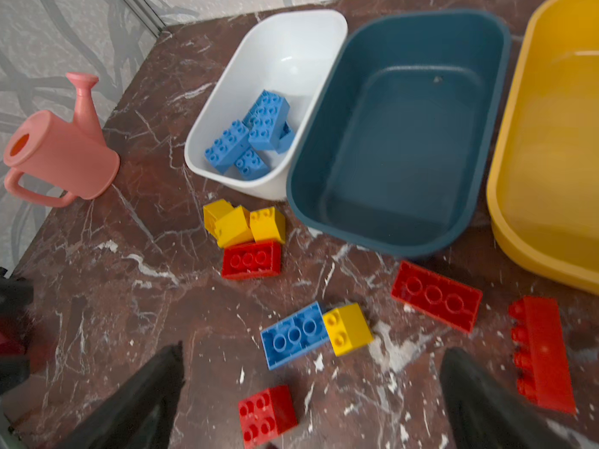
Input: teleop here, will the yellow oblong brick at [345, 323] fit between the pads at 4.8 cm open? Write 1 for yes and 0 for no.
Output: 1
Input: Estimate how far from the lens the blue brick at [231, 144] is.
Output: 37.0 cm
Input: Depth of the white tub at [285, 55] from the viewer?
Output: 45.1 cm
